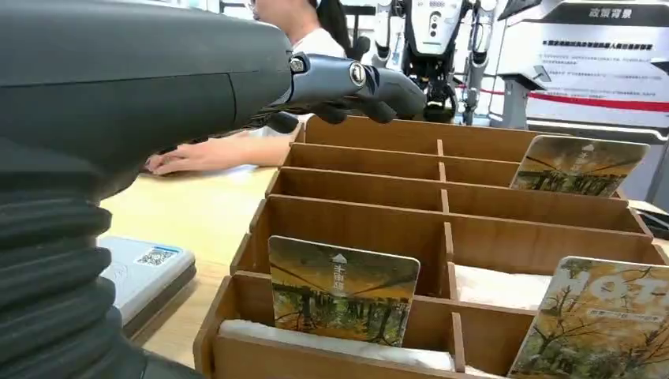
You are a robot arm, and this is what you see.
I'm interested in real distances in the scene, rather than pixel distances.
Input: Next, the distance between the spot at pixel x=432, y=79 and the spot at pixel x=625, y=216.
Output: Around 1878 millimetres
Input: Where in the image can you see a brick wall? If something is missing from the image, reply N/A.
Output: N/A
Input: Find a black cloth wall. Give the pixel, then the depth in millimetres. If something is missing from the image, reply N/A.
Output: N/A
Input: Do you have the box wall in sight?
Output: Yes
